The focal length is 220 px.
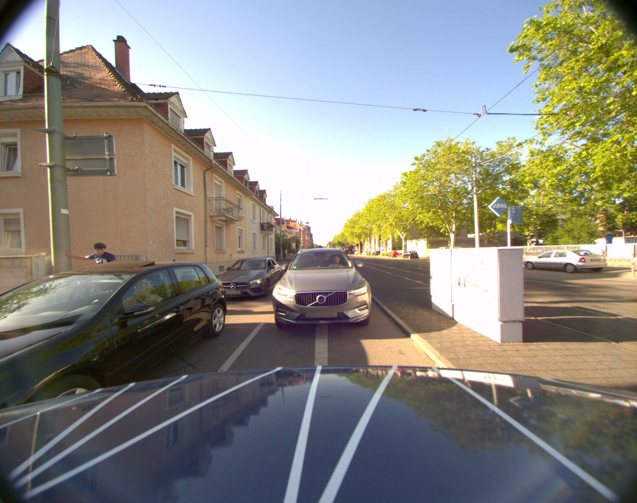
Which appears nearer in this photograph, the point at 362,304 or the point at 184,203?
the point at 362,304

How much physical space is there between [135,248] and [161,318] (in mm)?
8535

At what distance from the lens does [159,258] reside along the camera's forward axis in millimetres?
10012

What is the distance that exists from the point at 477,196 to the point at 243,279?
34.2m

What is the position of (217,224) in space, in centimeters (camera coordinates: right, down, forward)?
(-721, -207, 1583)

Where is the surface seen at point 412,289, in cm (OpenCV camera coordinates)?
(358, 136, 858)

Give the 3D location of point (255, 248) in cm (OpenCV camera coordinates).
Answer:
(-717, -57, 2512)

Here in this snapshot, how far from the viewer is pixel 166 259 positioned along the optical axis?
34.4ft

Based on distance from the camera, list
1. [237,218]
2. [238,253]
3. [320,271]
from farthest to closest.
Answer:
[238,253] → [237,218] → [320,271]

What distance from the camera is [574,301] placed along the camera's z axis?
6147 millimetres

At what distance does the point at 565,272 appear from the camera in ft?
47.6

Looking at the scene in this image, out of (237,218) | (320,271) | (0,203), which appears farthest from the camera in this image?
(237,218)

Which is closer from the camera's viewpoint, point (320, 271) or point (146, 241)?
point (320, 271)

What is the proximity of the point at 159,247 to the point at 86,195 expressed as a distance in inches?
129

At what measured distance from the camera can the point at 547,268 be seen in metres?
15.1

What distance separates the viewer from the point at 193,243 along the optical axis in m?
12.7

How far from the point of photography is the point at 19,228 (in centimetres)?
923

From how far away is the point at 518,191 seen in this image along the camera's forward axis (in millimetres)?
23781

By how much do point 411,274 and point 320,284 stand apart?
10.8 metres

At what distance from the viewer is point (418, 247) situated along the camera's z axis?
155 ft

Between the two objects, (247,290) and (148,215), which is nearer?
(247,290)

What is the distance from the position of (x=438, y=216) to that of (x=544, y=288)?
97.8 ft

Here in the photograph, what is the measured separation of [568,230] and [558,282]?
19.1 meters
